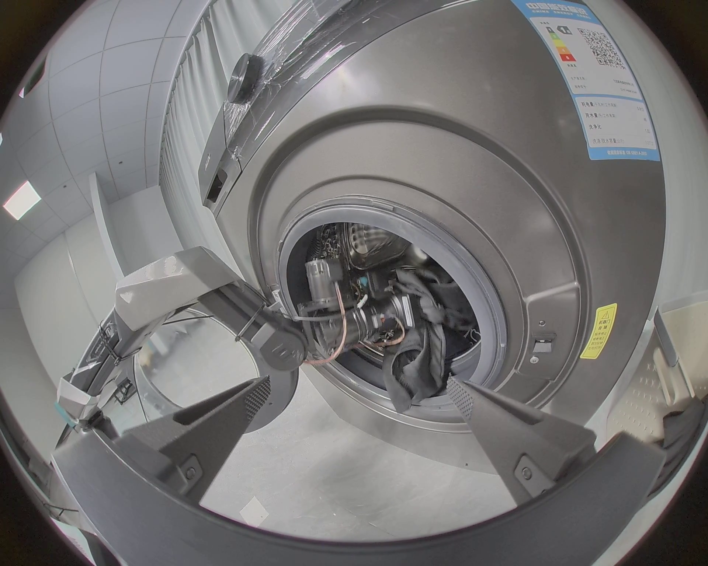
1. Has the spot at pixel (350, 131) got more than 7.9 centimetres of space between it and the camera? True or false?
true
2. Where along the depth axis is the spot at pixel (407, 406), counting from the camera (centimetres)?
26.4 centimetres
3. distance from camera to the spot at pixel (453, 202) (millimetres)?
117 millimetres
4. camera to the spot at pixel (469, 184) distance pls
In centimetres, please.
10.4 centimetres
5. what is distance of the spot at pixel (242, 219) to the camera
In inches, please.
10.6 inches
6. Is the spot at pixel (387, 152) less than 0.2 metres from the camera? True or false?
true
